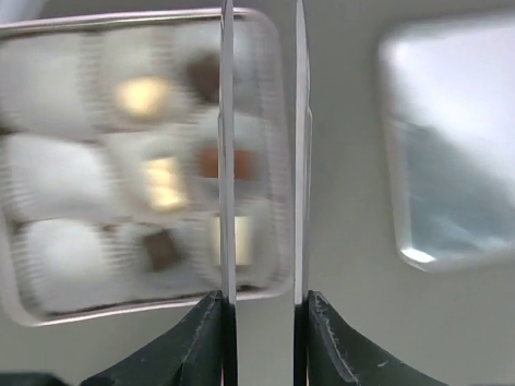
The dark brown chocolate at (163, 251) measures 2.1 centimetres across.
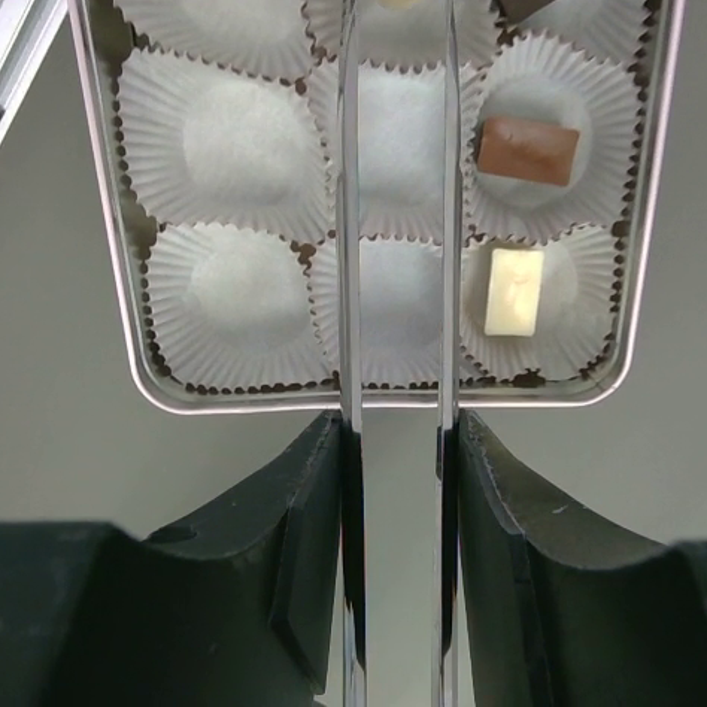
The cream-white chocolate at (512, 290) measures 2.1 centimetres across.
